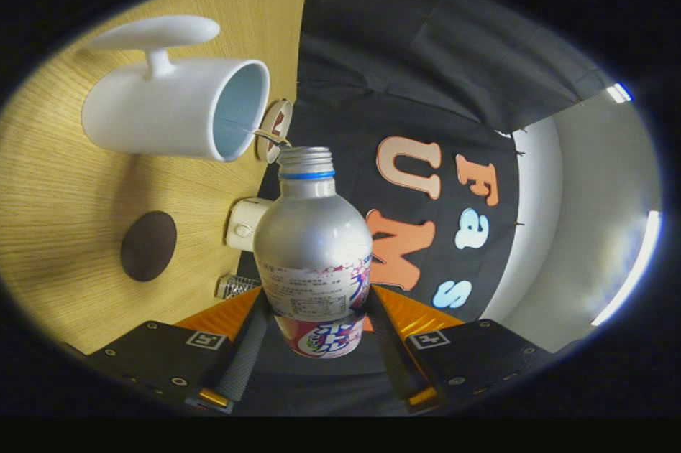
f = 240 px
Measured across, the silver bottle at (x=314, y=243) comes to 6 cm.
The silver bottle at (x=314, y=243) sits 10 cm from the camera.
